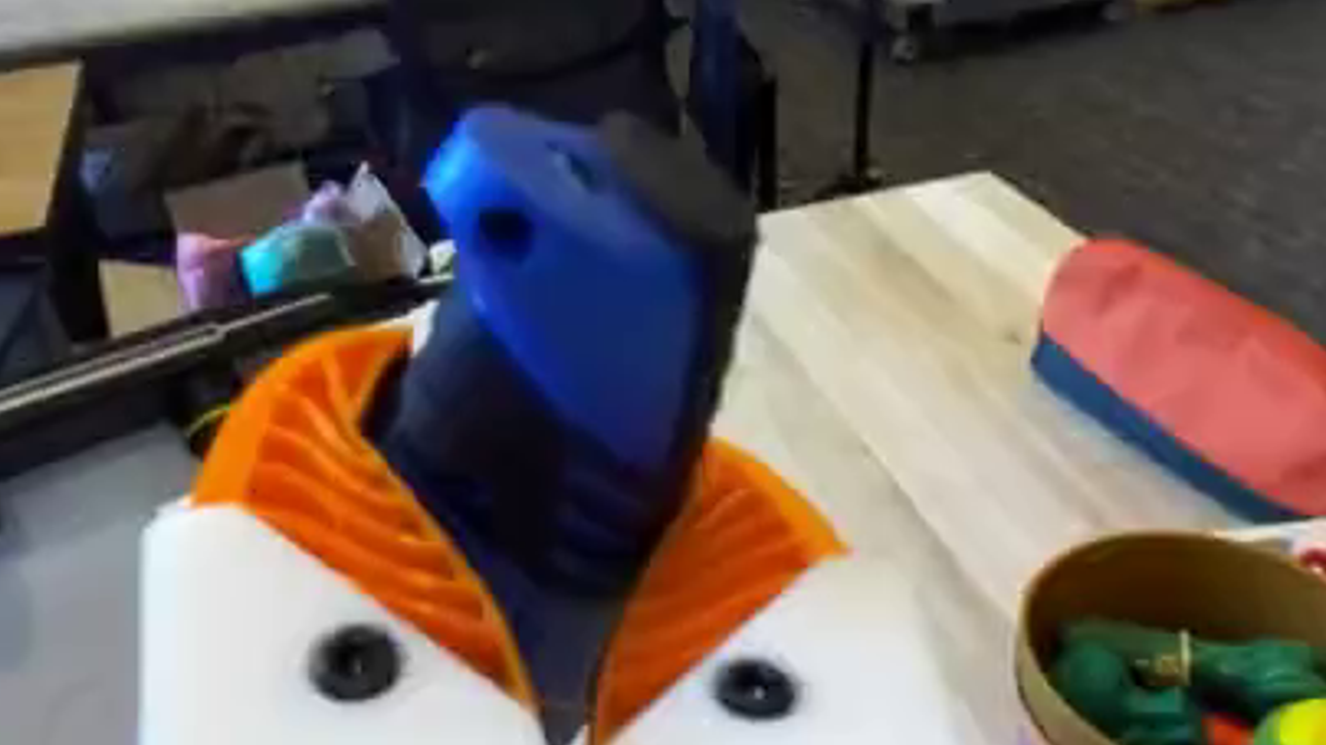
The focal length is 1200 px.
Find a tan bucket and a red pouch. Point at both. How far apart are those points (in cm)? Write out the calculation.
Tan bucket: pixel (1219, 717), depth ≈ 46.5 cm
Red pouch: pixel (1219, 388), depth ≈ 65.1 cm
Gap in the image plane ≈ 15.9 cm
Depth gap = 65.1 − 46.5 = 18.6 cm
Distance = √(gap in the image plane² + depth gap²) = √(15.9² + 18.6²) = 24.5 cm
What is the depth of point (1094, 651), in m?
0.47
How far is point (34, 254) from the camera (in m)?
1.34
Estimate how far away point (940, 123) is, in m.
3.43
